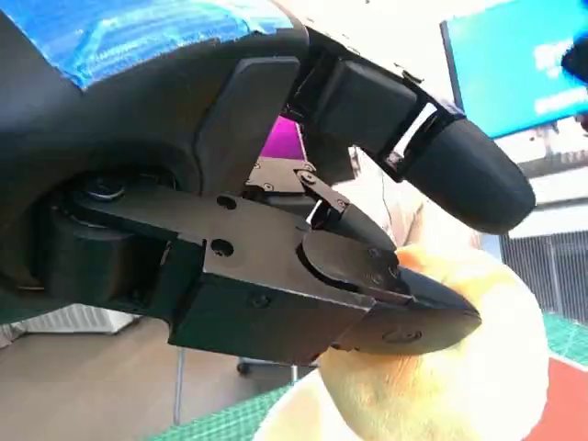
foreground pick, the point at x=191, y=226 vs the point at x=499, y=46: The point at x=191, y=226
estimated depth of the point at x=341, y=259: 0.082m
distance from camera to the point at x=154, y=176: 0.066m
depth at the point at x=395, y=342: 0.099m
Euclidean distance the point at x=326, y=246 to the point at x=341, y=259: 0.005m
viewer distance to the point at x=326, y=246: 0.082m
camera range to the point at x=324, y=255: 0.079m
